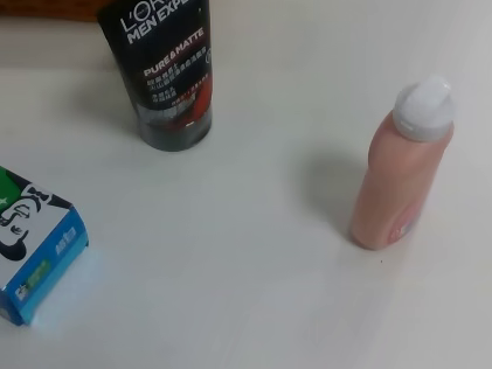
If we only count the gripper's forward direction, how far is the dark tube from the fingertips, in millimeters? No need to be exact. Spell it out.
two hundred sixty-three millimetres
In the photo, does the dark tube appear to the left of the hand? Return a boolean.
true
